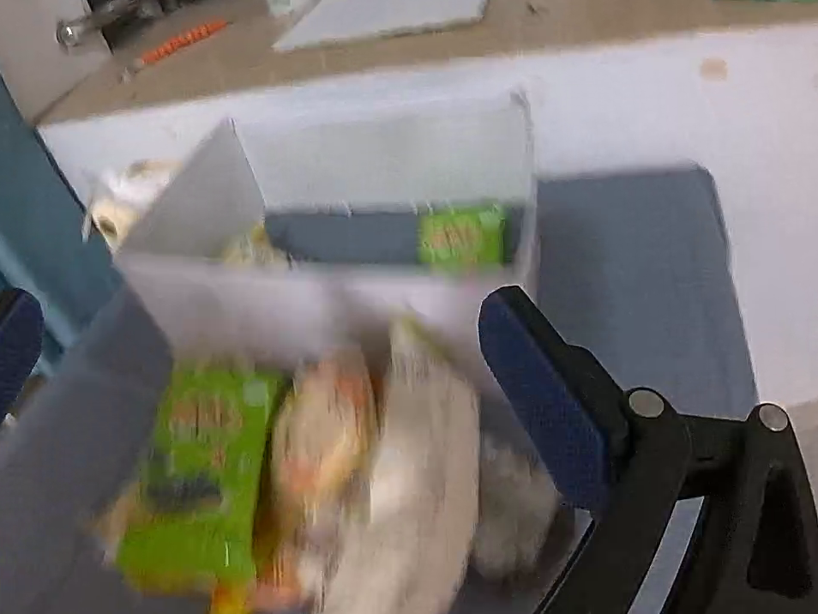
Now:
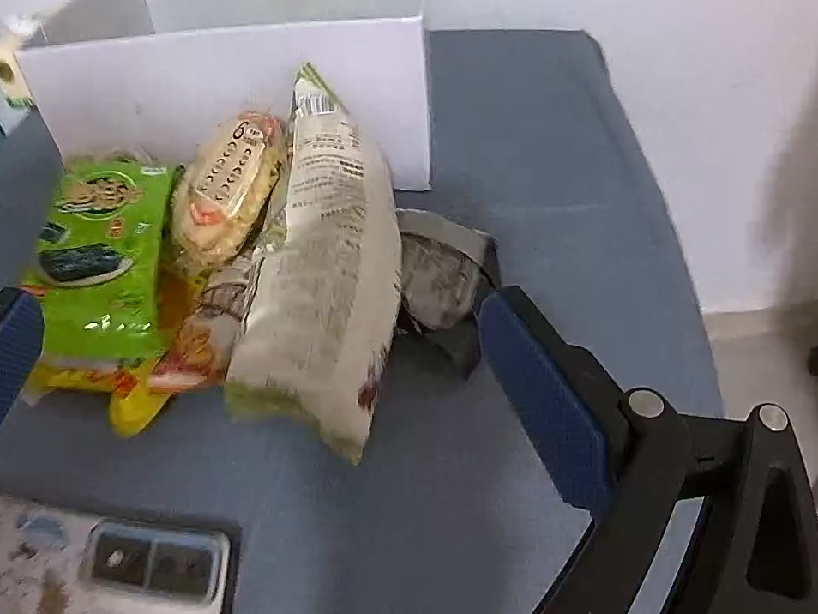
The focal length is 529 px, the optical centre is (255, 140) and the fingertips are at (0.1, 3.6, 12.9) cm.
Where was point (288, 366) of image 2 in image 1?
out of view
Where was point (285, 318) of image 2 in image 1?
[359, 601]
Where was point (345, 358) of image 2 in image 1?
out of view
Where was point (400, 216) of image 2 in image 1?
[482, 477]
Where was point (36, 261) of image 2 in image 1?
[144, 492]
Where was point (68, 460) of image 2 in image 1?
out of view
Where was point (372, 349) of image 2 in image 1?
[436, 611]
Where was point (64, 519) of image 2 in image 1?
out of view
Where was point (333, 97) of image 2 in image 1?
[432, 345]
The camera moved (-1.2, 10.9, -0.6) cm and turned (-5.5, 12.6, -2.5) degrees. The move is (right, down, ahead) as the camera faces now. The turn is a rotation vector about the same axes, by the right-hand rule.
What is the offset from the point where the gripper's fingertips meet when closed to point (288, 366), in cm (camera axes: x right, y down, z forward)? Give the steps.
Match in image 1: out of view, so can't triangulate
Estimated depth ≈ 15.7 cm
Right of the camera ≈ 1.1 cm
Down from the camera ≈ 7.2 cm
From the fingertips = (right, down, depth) - fingertips = (1.1, 7.2, 15.7) - (0.1, 3.6, 12.9) = (1.0, 3.6, 2.8) cm
Is that point where the fingertips would close? no
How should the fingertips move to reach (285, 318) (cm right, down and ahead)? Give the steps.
Match in image 1: (359, 601)
Lens distortion: too large to triangulate
Estimated depth ≈ 17.1 cm
Right of the camera ≈ 1.0 cm
Down from the camera ≈ 6.0 cm
From the fingertips = (right, down, depth) - fingertips = (1.0, 6.0, 17.1) - (0.1, 3.6, 12.9) = (0.9, 2.4, 4.2) cm
Is that point where the fingertips would close? no
